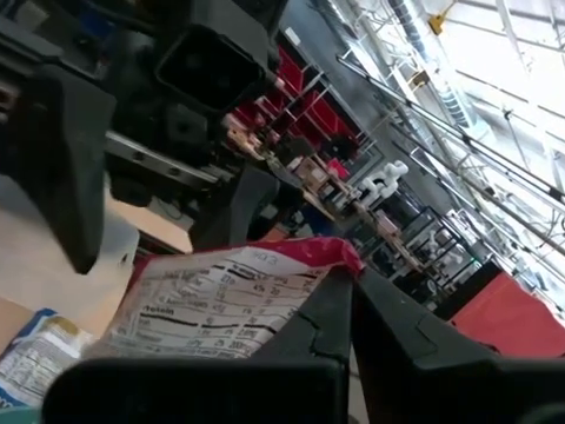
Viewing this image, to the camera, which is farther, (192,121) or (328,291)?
(192,121)

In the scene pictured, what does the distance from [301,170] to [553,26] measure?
257.2 cm

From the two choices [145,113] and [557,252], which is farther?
[557,252]

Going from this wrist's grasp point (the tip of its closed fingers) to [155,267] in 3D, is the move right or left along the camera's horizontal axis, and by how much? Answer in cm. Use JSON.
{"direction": "left", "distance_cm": 5.7}

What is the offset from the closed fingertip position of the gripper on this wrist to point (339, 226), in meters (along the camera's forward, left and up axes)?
(3.786, -0.577, -0.133)

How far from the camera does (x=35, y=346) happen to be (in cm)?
36.5

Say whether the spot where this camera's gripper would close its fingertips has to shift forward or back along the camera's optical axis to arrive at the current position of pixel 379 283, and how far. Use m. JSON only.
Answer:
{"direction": "back", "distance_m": 0.019}

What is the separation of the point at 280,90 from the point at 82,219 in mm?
4817

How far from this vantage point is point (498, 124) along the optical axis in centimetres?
470.1

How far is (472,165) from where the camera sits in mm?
4971

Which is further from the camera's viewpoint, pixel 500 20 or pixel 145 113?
pixel 500 20

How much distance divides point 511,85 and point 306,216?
2757mm

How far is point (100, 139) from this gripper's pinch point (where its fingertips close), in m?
0.12

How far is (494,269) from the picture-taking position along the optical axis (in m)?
4.48

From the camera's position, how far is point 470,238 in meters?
4.78

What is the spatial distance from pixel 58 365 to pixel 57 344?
23 millimetres

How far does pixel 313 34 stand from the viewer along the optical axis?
495.6 centimetres

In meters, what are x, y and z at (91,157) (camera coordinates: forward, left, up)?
(0.154, 0.075, 0.021)

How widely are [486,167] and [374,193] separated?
222.2 cm

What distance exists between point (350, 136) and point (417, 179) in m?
1.08

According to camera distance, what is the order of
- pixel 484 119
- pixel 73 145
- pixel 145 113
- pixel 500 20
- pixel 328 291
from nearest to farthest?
pixel 328 291 < pixel 73 145 < pixel 145 113 < pixel 500 20 < pixel 484 119

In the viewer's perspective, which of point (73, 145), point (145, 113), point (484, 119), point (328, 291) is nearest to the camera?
point (328, 291)

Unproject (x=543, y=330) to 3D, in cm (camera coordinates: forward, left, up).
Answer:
(378.5, -275.4, -125.0)

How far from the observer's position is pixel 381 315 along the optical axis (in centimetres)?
7.2

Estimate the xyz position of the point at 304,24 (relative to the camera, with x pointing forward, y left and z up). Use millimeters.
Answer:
(4889, -289, 2424)

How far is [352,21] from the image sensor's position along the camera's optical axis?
4913 millimetres

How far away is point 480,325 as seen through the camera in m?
4.20
